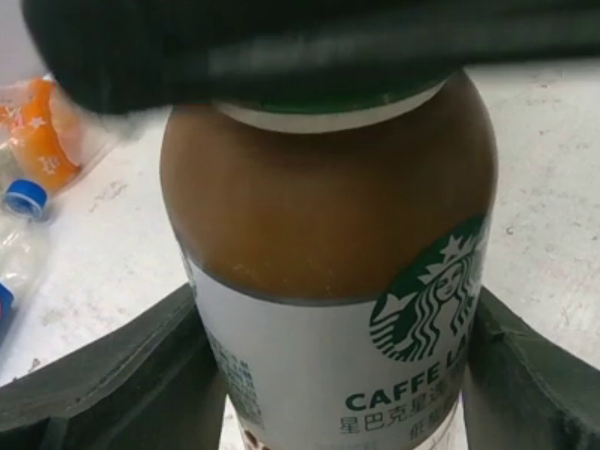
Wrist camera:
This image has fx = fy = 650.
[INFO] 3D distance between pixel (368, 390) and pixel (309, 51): 6.4 cm
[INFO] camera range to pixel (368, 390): 10.0 cm
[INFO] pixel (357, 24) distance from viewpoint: 4.9 cm
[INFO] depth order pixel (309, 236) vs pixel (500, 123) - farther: Pixel (500, 123)
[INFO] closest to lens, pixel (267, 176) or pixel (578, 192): Pixel (267, 176)
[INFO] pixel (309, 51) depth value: 5.1 cm
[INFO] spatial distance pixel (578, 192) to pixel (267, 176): 41.0 cm
